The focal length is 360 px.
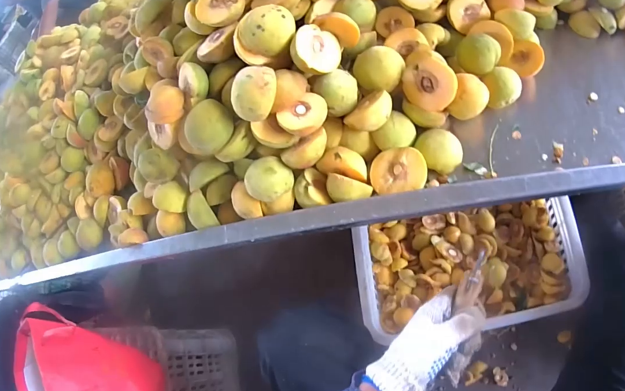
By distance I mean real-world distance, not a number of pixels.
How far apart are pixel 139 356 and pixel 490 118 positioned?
767 mm

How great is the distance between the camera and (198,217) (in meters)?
0.459

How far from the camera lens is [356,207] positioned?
391 millimetres

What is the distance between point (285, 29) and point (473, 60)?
9.39 inches

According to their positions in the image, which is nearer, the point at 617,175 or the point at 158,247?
the point at 617,175

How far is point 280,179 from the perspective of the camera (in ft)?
1.343

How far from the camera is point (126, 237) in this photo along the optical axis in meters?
0.496

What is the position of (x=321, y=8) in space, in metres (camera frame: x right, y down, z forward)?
(-0.002, -0.250, 0.433)

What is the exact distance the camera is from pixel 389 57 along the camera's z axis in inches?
15.96

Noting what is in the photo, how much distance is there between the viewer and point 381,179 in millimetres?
415

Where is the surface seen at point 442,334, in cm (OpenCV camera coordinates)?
(11.7, 12.8, 29.5)

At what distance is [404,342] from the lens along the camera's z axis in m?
0.305

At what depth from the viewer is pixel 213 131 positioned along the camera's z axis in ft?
1.356

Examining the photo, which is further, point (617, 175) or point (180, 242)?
point (180, 242)

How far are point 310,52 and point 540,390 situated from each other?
30.54 inches

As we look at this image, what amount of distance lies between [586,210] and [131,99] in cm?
103.1

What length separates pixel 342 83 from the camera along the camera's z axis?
0.403 meters

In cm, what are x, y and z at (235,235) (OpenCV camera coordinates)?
(-9.7, 4.7, 43.6)

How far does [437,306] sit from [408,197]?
12.2cm

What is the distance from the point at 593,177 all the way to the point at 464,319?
0.223 m
